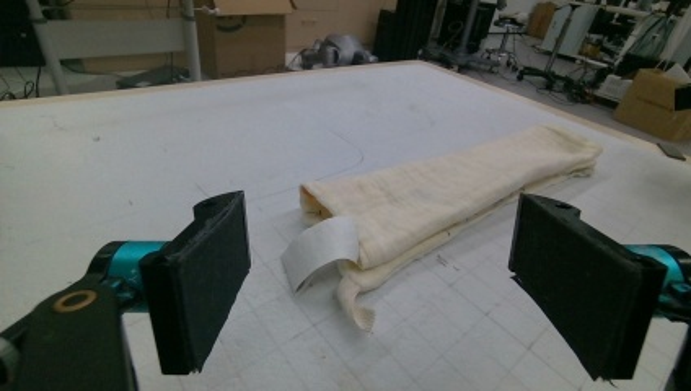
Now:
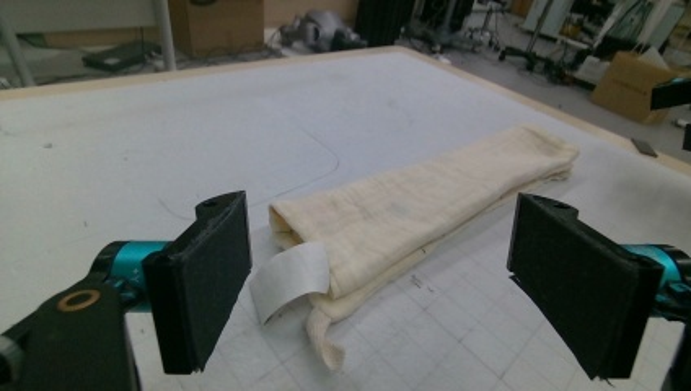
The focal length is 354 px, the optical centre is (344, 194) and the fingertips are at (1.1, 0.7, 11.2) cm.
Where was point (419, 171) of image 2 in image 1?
[442, 163]
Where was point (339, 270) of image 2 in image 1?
[367, 243]
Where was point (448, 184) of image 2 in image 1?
[471, 174]
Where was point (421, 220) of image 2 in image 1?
[445, 204]
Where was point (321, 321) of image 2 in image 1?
[351, 288]
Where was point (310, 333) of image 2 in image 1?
[341, 298]
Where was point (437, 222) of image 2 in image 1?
[461, 205]
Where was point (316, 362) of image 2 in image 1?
[347, 325]
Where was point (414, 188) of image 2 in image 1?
[438, 176]
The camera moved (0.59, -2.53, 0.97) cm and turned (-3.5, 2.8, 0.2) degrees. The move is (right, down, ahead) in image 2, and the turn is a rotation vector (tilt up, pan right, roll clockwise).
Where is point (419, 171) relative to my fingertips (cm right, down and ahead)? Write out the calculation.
In image 1: (442, 163)
Lens distortion: small
Without the rotation = (442, 163) rotated by (3.5, -2.8, -0.2) degrees = (424, 141)
Parallax in y = 141 - 171 = -30 px
Pixels from centre = 141 - 194 = -53 px
Depth = (focal length × move down - pixels from centre × move ahead) / parallax = (354 × (-2.53) - (-53) × 0.97) / (-30) = (-895.62 - (-51.41)) / (-30) = -844.21 / (-30) = 28.1 cm
Right of the camera = (x - centre x) × depth / focal length = (419 - 344) × 28.1 / 354 = 6.0 cm
Down from the camera = (y - centre y) × depth / focal length = (171 - 194) × 28.1 / 354 = -1.8 cm
From the fingertips = (right, down, depth) - fingertips = (6.0, -1.8, 28.1) - (1.1, 0.7, 11.2) = (4.9, -2.5, 16.9) cm
Between the fingers? no
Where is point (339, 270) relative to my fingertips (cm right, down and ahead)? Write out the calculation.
In image 1: (367, 243)
Lens distortion: small
Without the rotation = (367, 243) rotated by (3.5, -2.8, -0.2) degrees = (350, 221)
Parallax in y = 221 - 270 = -49 px
Pixels from centre = 221 - 194 = 27 px
Depth = (focal length × move down - pixels from centre × move ahead) / parallax = (354 × (-2.53) - 27 × 0.97) / (-49) = (-895.62 - 26.19) / (-49) = -921.81 / (-49) = 18.8 cm
Right of the camera = (x - centre x) × depth / focal length = (339 - 344) × 18.8 / 354 = -0.3 cm
Down from the camera = (y - centre y) × depth / focal length = (270 - 194) × 18.8 / 354 = 4.0 cm
From the fingertips = (right, down, depth) - fingertips = (-0.3, 4.0, 18.8) - (1.1, 0.7, 11.2) = (-1.4, 3.3, 7.6) cm
Between the fingers? no
